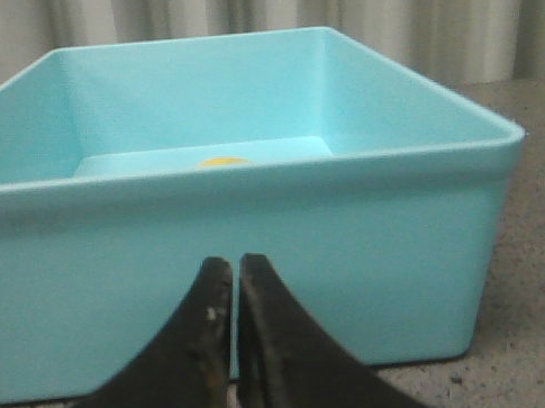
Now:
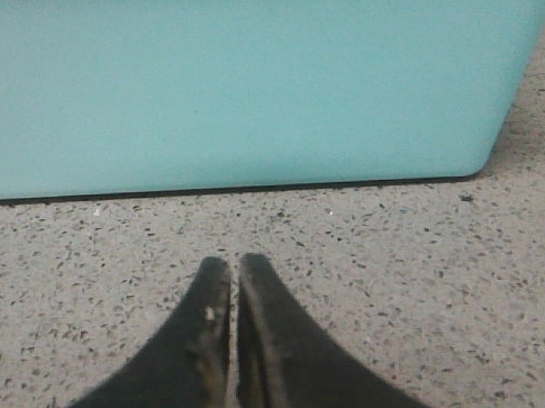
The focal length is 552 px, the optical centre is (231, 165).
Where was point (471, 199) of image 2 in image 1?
[461, 381]
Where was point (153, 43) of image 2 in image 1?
[160, 263]
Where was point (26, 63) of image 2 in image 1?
[51, 287]
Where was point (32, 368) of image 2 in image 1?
out of view
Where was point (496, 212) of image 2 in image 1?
[484, 394]
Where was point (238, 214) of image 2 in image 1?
hidden
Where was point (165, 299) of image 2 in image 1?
out of view
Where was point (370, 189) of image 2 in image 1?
hidden
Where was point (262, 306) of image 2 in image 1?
on the gripper
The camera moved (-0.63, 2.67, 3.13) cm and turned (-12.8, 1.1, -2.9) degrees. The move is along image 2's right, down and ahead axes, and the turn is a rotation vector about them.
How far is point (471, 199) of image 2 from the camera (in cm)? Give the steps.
Match in image 1: (461, 381)
Lens distortion: small
Corrected for the turn = (461, 381) rotated by (12.8, -1.1, 2.9) degrees = (428, 257)
Disparity in y = 257 - 199 = 58 px
Pixels from centre = 257 - 165 = 92 px
Depth = (focal length × move down - pixels from centre × move ahead) / disparity = (552 × 2.67 - 92 × 3.13) / 58 = (1473.84 - 287.96) / 58 = 1185.88 / 58 = 20.4 cm
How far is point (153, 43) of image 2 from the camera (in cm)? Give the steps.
Match in image 1: (160, 263)
Lens distortion: small
Corrected for the turn = (160, 263) rotated by (12.8, -1.1, 2.9) degrees = (148, 135)
Disparity in y = 135 - 43 = 92 px
Pixels from centre = 135 - 165 = -30 px
Depth = (focal length × move down - pixels from centre × move ahead) / disparity = (552 × 2.67 - (-30) × 3.13) / 92 = (1473.84 - (-93.9)) / 92 = 1567.74 / 92 = 17.0 cm
